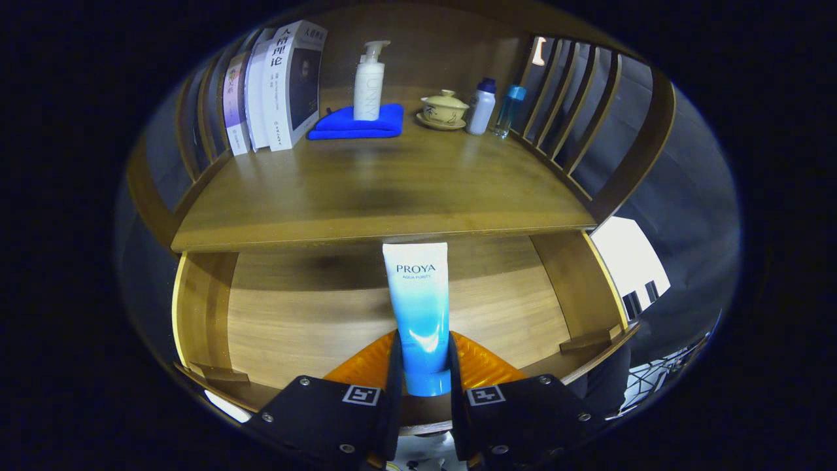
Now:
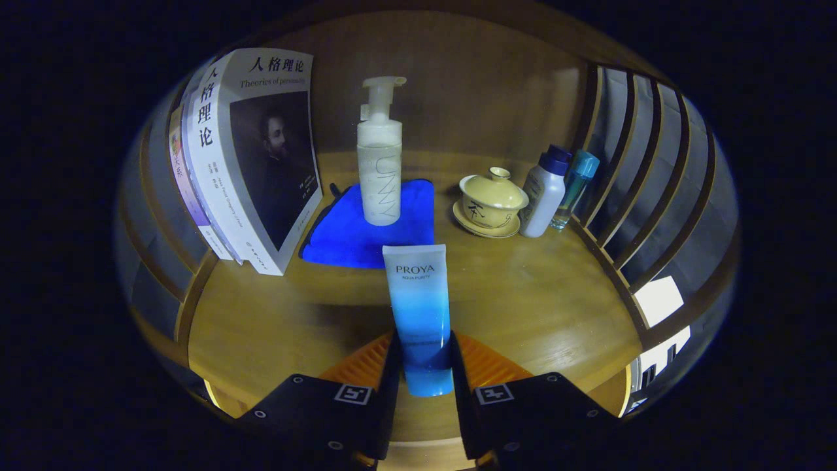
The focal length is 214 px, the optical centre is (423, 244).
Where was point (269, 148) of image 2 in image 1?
[301, 76]
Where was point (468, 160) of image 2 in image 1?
[429, 92]
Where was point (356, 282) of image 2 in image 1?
[347, 146]
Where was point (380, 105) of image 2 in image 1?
[373, 55]
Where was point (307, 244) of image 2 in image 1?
[312, 130]
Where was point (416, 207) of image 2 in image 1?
[390, 116]
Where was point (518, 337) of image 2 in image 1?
[462, 172]
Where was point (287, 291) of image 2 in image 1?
[295, 156]
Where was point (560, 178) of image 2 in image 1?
[491, 94]
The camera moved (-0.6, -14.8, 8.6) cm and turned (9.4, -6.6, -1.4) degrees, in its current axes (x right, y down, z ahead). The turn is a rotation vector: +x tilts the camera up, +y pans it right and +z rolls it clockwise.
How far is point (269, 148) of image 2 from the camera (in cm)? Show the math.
Same point in image 1: (301, 76)
Lens distortion: too large to triangulate
Estimated depth ≈ 13.4 cm
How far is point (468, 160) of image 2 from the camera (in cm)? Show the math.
Same point in image 1: (429, 92)
Lens distortion: too large to triangulate
Estimated depth ≈ 28.5 cm
